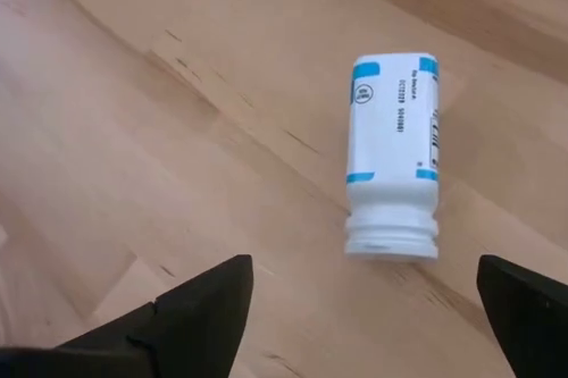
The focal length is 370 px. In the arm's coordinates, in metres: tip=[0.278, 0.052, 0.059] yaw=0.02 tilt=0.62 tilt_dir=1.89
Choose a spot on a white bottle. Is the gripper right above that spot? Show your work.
White bottle: pixel (391, 226)
Going straight down, the gripper lands at: (387, 278)
Error right in the picture ≈ 0.005 m
Error up in the picture ≈ 0.017 m
Picture right, in the arm's axes = (cos(yaw), sin(yaw)) = (cos(0.02), sin(0.02)) = (1.000, 0.020)
Picture up, in the arm's axes = (-sin(yaw), cos(yaw)) = (-0.020, 1.000)
Move = error right · picture right + error up · picture up = 0.005 · (1.000, 0.020) + 0.017 · (-0.020, 1.000) = (0.005, 0.017) m
Target = tip + move = (0.278, 0.052) + (0.005, 0.017) = (0.283, 0.069) m
Distance to move = √(0.005² + 0.017²) = 0.018 m
Lined up (within 0.02 m)? 0.018 < 0.02, so yes
